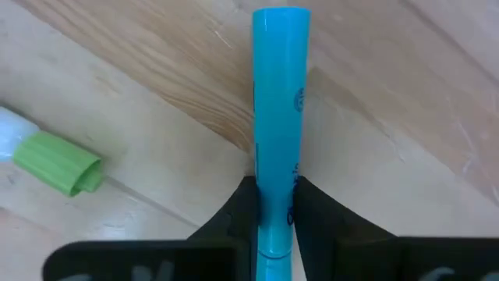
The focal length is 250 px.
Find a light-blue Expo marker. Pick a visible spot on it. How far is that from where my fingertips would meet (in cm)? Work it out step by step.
Where the fingertips would meet: pixel (274, 184), depth ≈ 10.9 cm
Light-blue Expo marker: pixel (279, 23), depth ≈ 7.4 cm
Ahead = object depth - fingertip depth = 7.4 - 10.9 = -3.5 cm
Right of the fingertips ≈ -0.2 cm
Down from the fingertips ≈ -5.3 cm
Straight-line distance = sqrt(ahead^2 + right^2 + down^2) = sqrt((-3.5)^2 + (-0.2)^2 + (-5.3)^2) = 6.4 cm
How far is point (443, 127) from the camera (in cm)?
9.8
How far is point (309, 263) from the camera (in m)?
0.079
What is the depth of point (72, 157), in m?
0.099
